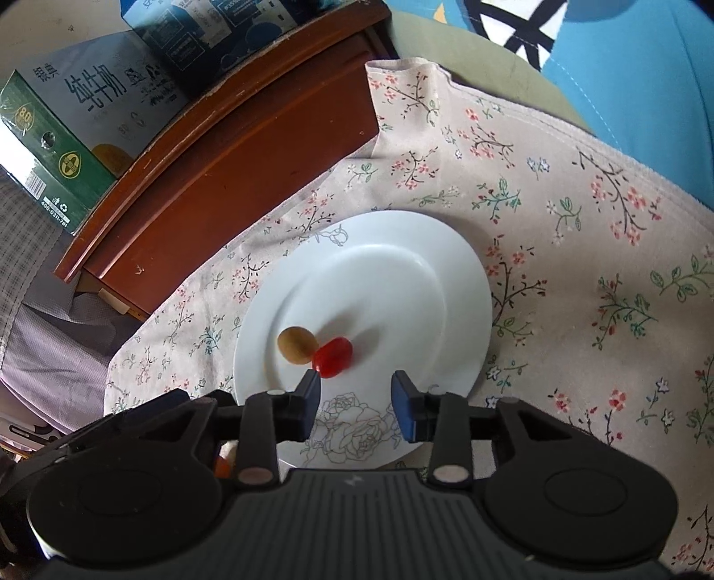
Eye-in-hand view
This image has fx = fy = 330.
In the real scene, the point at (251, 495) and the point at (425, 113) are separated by 12.5 in, point to point.
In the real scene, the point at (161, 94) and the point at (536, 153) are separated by 20.4 in, point to point.
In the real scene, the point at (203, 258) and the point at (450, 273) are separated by 12.0 in, point to point.
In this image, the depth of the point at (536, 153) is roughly 6.5 in.
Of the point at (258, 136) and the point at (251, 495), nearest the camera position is the point at (251, 495).
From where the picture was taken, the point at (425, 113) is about 10.7 in away.
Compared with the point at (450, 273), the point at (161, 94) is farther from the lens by 6.6 in.
